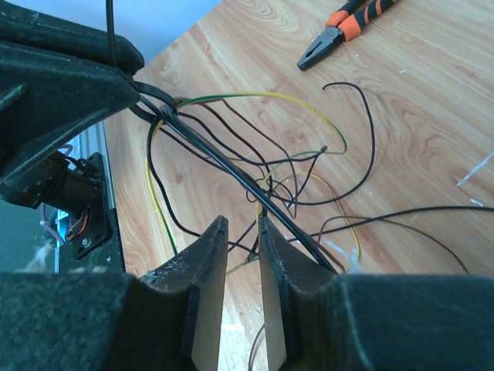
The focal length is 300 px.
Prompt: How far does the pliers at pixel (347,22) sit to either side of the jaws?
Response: 13.6 cm right

